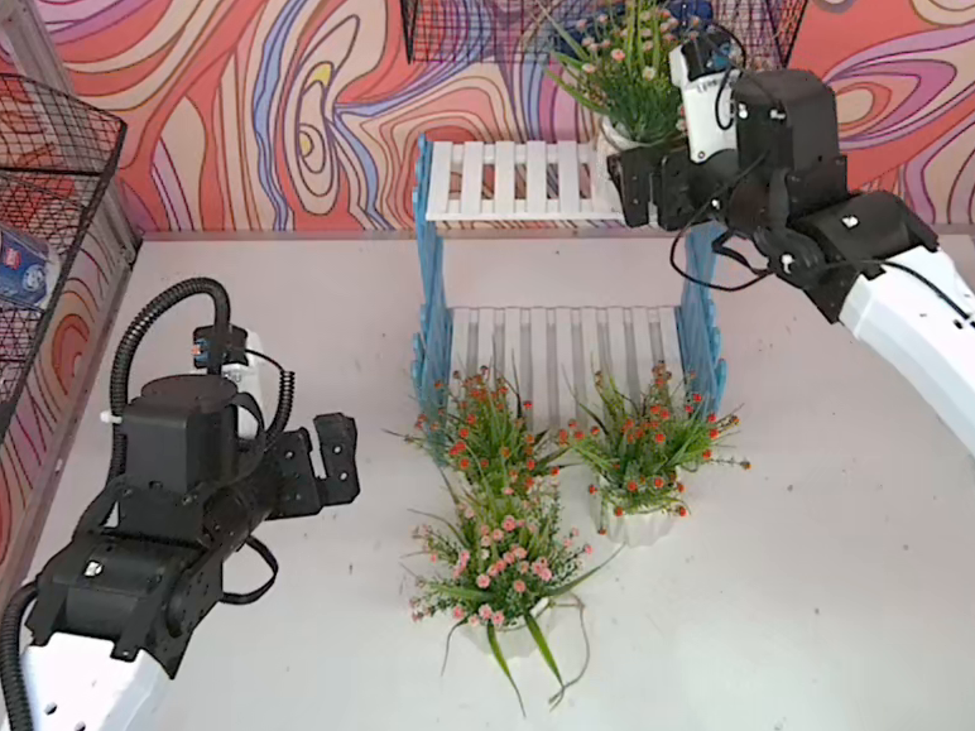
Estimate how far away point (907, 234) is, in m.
0.59
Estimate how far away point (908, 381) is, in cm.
57.5
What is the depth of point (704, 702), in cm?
85.7
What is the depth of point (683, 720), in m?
0.85
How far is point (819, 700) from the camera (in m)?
0.86
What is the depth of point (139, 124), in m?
1.13
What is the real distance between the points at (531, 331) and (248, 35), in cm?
46.5
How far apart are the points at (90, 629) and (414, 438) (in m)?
0.43
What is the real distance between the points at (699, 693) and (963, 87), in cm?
76.6
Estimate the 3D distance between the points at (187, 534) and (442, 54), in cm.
68.7
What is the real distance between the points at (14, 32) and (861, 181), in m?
1.02
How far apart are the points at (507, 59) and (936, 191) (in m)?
0.60
